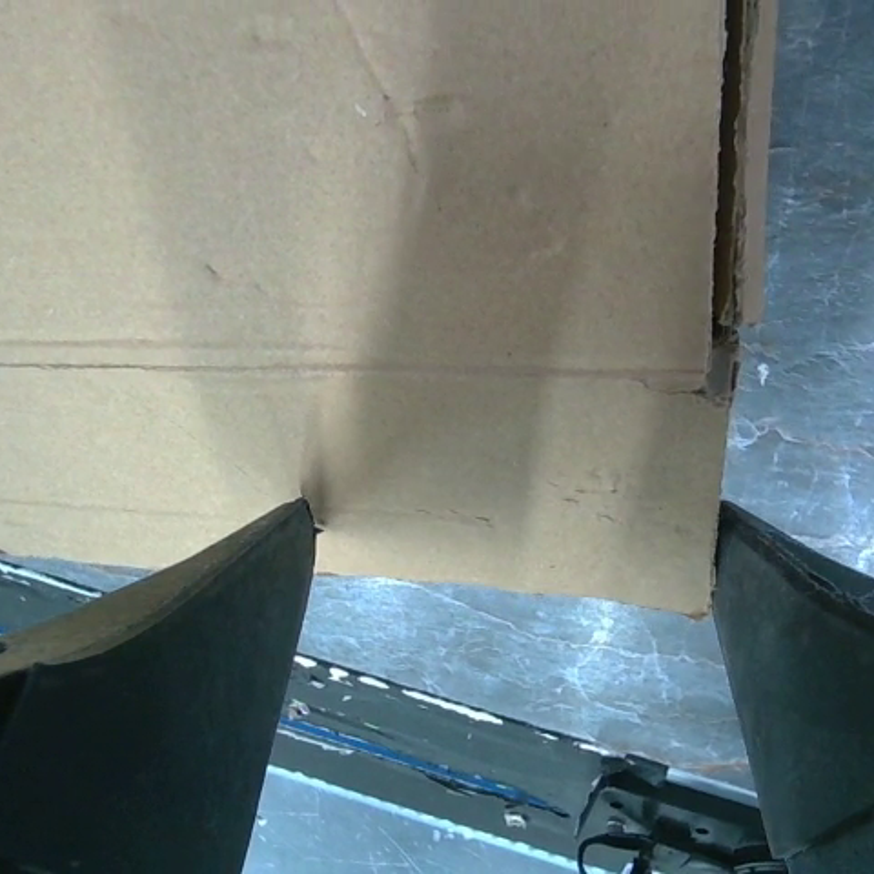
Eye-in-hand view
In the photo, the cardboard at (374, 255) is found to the left of the gripper.
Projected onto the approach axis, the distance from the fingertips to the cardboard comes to 14 mm.
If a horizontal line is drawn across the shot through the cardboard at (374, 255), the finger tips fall below it.
